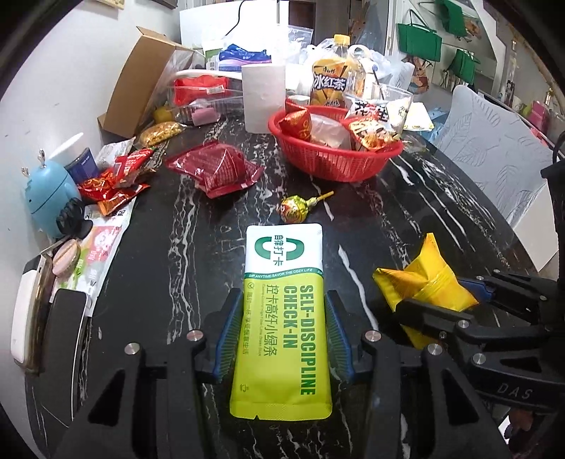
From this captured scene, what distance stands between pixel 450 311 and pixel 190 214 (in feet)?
0.797

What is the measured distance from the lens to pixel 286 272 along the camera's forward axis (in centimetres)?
12.6

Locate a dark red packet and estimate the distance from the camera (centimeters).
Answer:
[215, 170], 20.5 centimeters

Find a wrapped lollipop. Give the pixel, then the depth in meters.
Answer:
(298, 208), 0.194 meters

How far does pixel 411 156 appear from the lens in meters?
0.330

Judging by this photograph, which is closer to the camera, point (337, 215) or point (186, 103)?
point (337, 215)

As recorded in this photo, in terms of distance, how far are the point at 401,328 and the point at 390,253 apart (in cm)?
7.4

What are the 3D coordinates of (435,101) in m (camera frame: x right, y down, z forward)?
(1.484, -1.332, 1.374)

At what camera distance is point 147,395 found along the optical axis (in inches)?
2.03

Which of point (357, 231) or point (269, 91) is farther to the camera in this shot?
point (269, 91)

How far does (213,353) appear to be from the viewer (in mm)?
72

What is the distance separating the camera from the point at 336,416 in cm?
10.3

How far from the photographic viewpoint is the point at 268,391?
8.6 cm

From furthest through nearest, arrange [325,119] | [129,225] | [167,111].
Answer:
[167,111]
[325,119]
[129,225]

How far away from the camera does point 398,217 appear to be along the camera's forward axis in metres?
0.222

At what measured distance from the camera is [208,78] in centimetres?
40.2

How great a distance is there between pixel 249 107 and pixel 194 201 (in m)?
0.208

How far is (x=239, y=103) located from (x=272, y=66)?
17.8 cm

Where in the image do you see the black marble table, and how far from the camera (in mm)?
[406, 212], 228 mm

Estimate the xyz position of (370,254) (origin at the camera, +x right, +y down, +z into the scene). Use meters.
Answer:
(0.082, 0.014, 0.188)

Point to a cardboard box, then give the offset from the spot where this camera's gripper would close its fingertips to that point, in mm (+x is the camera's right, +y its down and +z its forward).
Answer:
(141, 81), offset (-281, -352, 150)

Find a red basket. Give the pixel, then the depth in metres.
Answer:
[335, 159], 0.209 metres
